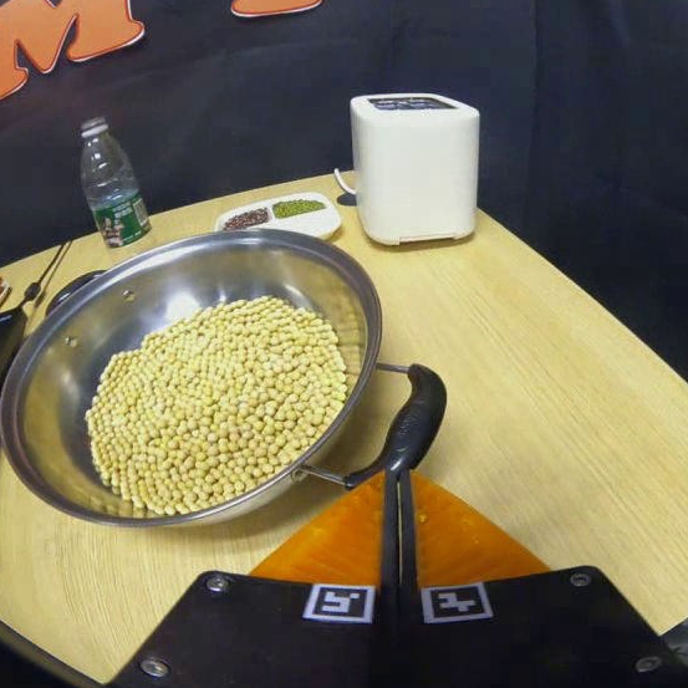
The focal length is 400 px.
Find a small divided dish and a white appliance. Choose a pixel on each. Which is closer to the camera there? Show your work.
Small divided dish: at (279, 213), depth: about 50.7 cm
White appliance: at (416, 166), depth: about 36.9 cm
Comparison: 36.9 < 50.7
Answer: white appliance
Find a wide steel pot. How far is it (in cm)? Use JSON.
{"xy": [92, 340], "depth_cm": 26.4}
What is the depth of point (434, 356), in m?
0.293
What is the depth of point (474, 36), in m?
0.654
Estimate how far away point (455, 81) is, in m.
0.716
